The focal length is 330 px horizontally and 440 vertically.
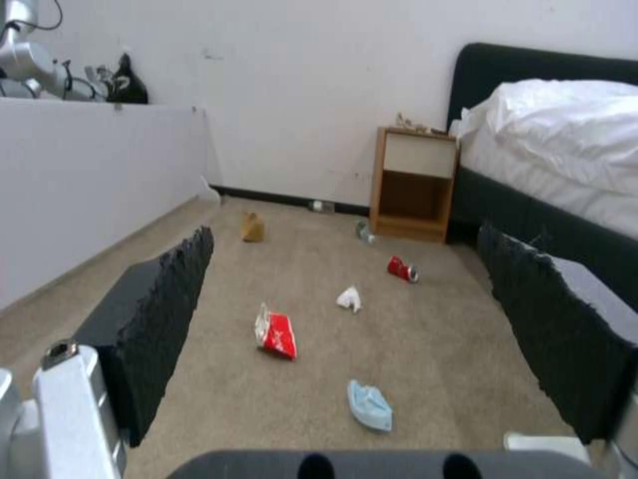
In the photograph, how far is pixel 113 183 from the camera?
3.962 ft

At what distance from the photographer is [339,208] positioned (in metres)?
2.071

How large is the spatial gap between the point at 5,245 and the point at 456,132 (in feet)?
6.193

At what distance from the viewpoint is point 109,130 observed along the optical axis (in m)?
1.170

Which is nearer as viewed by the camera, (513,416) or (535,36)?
(513,416)

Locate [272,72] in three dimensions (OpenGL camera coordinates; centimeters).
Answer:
(-28.2, 76.2, -195.8)

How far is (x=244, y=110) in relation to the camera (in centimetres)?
201.5

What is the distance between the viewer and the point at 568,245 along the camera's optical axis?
2.917ft

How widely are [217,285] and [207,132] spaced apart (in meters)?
1.184

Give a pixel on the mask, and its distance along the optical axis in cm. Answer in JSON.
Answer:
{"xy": [369, 405], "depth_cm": 66.6}

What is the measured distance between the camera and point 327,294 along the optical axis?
1146 millimetres

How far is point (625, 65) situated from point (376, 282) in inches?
69.25

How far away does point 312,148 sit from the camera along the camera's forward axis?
6.635 ft

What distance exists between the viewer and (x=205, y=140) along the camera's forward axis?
2.043 m

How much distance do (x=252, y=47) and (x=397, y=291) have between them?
1.430 m

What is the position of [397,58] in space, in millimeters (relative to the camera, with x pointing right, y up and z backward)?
(463, 797, -1886)

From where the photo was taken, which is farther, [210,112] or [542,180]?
[210,112]

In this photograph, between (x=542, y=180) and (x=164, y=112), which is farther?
(x=164, y=112)
